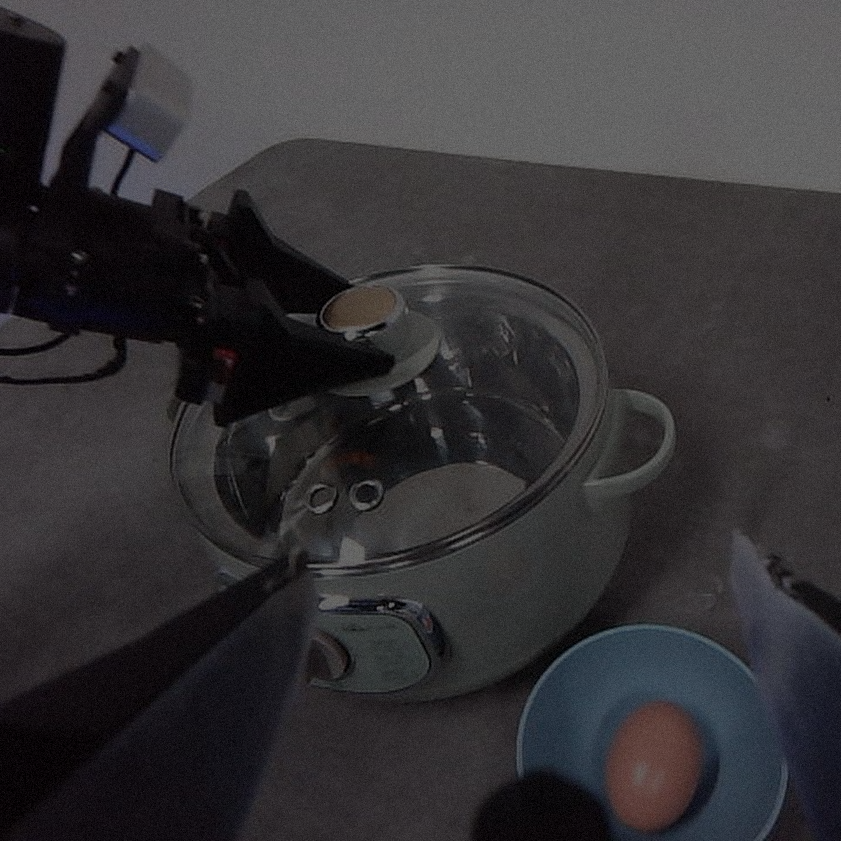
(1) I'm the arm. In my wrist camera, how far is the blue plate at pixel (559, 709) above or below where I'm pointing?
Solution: down by 8.0 in
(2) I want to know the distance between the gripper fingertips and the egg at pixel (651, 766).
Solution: 10.6 in
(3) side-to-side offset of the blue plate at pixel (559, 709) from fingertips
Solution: right by 0.6 in
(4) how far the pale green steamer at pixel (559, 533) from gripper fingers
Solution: 9.8 in
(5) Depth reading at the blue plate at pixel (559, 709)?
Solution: 15.3 in
